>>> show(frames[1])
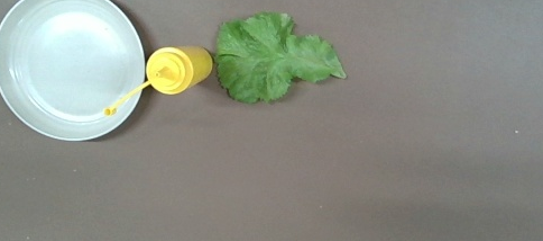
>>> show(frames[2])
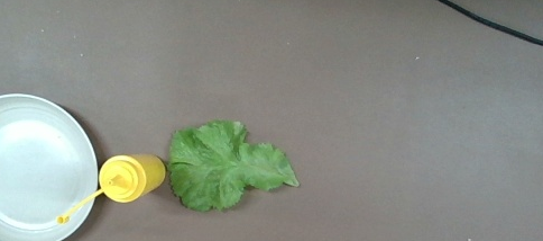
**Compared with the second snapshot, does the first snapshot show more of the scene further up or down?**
down

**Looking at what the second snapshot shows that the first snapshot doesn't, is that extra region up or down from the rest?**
up

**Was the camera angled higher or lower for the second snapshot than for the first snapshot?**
higher

